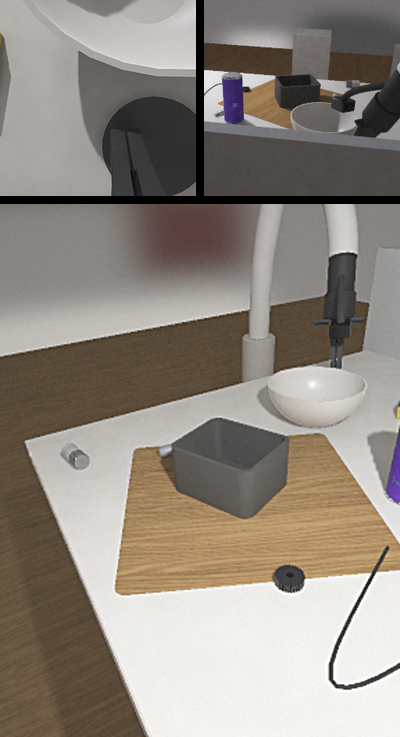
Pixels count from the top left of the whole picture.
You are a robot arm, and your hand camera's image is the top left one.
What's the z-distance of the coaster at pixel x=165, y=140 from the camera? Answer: 11.6 cm
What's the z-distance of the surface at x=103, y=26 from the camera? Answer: 10.8 cm
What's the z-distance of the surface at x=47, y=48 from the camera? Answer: 13.2 cm
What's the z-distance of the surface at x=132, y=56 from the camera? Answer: 8.9 cm
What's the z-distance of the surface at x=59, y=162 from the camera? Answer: 13.9 cm
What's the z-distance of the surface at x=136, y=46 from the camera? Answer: 10.2 cm
